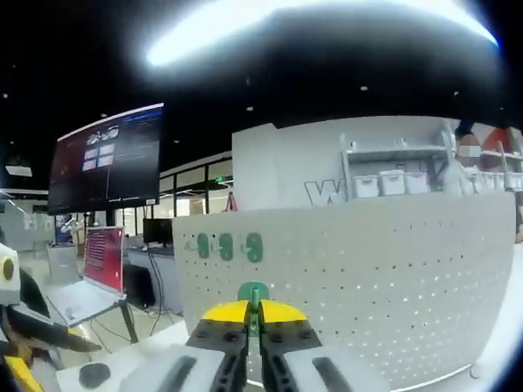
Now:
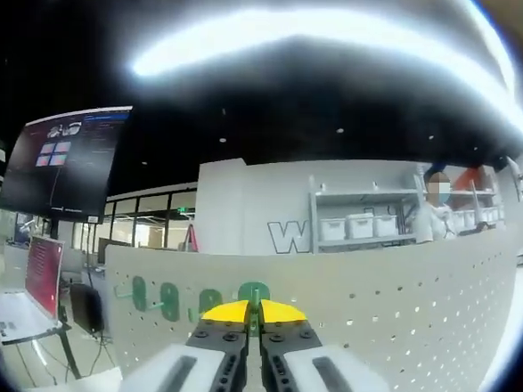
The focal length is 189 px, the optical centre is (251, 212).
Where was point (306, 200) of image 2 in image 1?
[339, 158]
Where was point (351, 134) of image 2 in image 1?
[376, 90]
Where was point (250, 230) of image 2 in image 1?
[288, 191]
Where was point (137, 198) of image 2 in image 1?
[174, 175]
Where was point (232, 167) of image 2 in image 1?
[264, 133]
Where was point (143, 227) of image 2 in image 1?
[183, 201]
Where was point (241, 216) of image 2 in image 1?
[277, 179]
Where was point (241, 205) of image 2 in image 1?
[277, 168]
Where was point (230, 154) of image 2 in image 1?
[259, 121]
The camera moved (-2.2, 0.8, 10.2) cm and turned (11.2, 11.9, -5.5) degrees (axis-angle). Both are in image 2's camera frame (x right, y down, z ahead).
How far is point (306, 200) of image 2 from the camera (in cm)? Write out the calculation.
Same point in image 1: (339, 158)
Lens distortion: too large to triangulate
Depth ≈ 267.6 cm
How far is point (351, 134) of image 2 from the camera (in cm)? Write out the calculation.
Same point in image 1: (376, 90)
Lens distortion: too large to triangulate
Depth ≈ 217.8 cm
